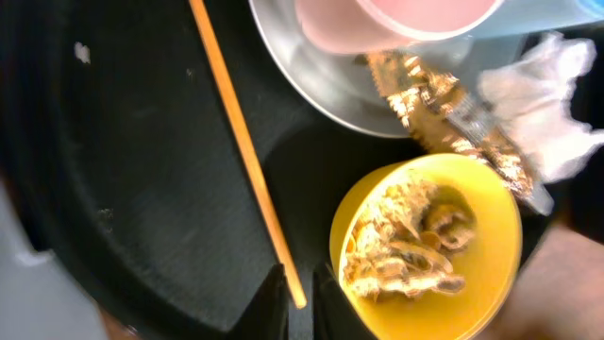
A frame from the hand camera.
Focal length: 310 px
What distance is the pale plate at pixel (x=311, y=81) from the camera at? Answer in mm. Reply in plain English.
Relative to the camera, the pale plate at pixel (x=311, y=81) sits at a depth of 172 mm.
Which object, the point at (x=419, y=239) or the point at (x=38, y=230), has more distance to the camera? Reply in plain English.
For the point at (x=419, y=239) versus the point at (x=38, y=230), the deeper object is the point at (x=419, y=239).
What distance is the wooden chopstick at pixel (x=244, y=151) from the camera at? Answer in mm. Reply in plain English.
The distance between the lens and the wooden chopstick at pixel (x=244, y=151) is 182 mm.
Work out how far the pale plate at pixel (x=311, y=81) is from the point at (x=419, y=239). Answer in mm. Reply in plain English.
Between the pale plate at pixel (x=311, y=81) and the point at (x=419, y=239), the distance is 124 mm.
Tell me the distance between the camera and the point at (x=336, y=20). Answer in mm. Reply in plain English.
The estimated depth of the point at (x=336, y=20) from the camera is 135 mm.
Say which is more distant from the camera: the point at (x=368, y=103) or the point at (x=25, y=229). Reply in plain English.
Between the point at (x=368, y=103) and the point at (x=25, y=229), the greater distance from the camera belongs to the point at (x=368, y=103).
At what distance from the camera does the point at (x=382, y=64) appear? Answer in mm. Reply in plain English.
Along the camera's viewing axis, the point at (x=382, y=64) is 160 mm out.
